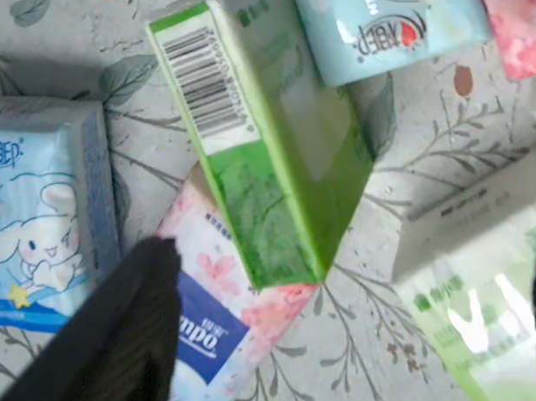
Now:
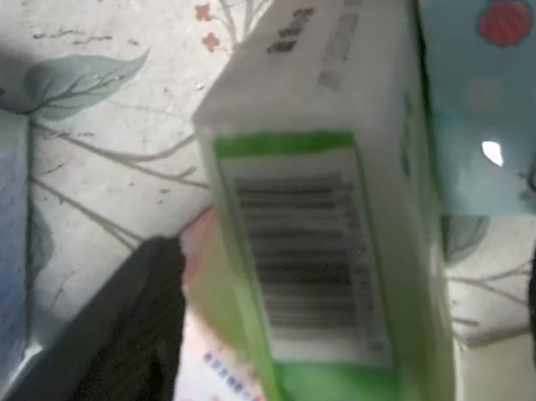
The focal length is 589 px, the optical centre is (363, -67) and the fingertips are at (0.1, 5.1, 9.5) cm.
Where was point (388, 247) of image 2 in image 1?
[241, 66]
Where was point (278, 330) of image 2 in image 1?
[203, 132]
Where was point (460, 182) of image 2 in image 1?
[325, 61]
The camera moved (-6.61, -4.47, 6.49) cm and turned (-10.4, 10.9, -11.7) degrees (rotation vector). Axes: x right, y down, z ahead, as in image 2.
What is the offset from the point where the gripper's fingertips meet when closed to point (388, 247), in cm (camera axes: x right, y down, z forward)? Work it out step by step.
In image 1: (241, 66)
Lens distortion: small
Without the rotation = (241, 66) rotated by (10.4, -10.9, 11.7) degrees = (107, -78)
Shift in y = -78 − 247 = -325 px
Pixels from centre = -78 − (-67) = -11 px
Depth = (focal length × move down − pixels from centre × move ahead) ÷ shift = (589 × (-4.47) − (-11) × 6.49) ÷ (-325) = (-2632.83 − (-71.39)) ÷ (-325) = -2561.44 ÷ (-325) = 7.9 cm
Right of the camera ≈ 0.3 cm
Down from the camera ≈ 3.9 cm
Offset = (right, down, depth) − fingertips = (0.3, 3.9, 7.9) − (0.1, 5.1, 9.5) = (0.2, -1.2, -1.6) cm
Is that point where the fingertips would close? maybe
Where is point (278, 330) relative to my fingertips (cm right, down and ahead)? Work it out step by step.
In image 1: (203, 132)
Lens distortion: small
Without the rotation = (203, 132) rotated by (10.4, -10.9, 11.7) degrees = (56, -19)
Shift in y = -19 − 330 = -349 px
Pixels from centre = -19 − (-67) = 48 px
Depth = (focal length × move down − pixels from centre × move ahead) ÷ shift = (589 × (-4.47) − 48 × 6.49) ÷ (-349) = (-2632.83 − 311.52) ÷ (-349) = -2944.35 ÷ (-349) = 8.4 cm
Right of the camera ≈ -1.2 cm
Down from the camera ≈ 5.3 cm
Offset = (right, down, depth) − fingertips = (-1.2, 5.3, 8.4) − (0.1, 5.1, 9.5) = (-1.3, 0.2, -1.1) cm
Is that point where the fingertips would close? yes
